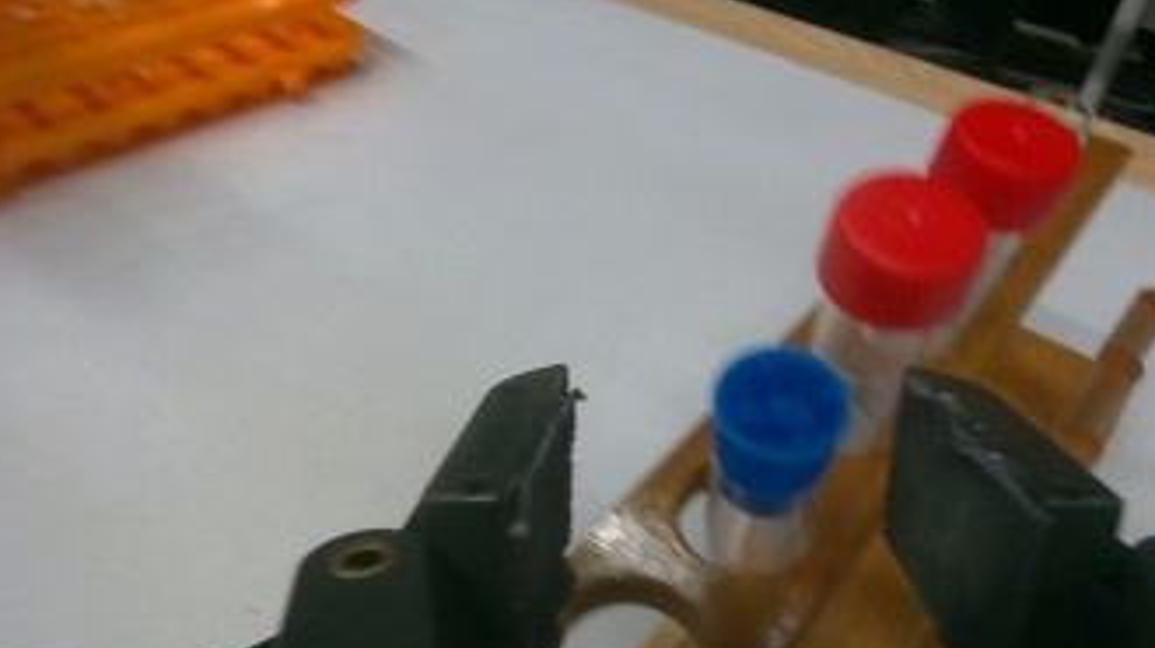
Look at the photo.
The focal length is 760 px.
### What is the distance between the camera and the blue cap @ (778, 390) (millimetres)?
Looks like 92 millimetres.

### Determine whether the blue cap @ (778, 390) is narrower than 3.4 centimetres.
yes

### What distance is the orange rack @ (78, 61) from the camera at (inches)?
12.2 inches, roughly.

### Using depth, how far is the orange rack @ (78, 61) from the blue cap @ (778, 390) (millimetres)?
approx 359 millimetres

